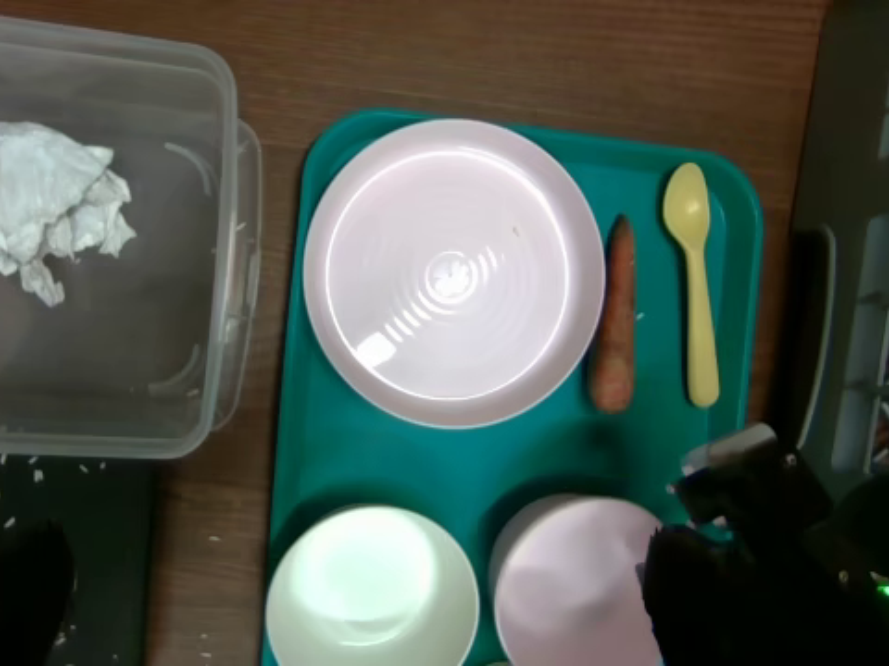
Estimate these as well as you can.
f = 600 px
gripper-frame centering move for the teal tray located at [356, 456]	left by 2 mm, down by 163 mm
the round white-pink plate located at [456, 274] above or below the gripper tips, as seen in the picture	above
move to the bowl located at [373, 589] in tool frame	right by 8 mm, down by 235 mm, forward by 196 mm
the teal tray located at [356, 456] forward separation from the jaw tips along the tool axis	236 mm
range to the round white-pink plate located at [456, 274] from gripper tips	298 mm
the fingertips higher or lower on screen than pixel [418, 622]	higher
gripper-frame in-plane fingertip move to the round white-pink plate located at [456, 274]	right by 60 mm, down by 60 mm
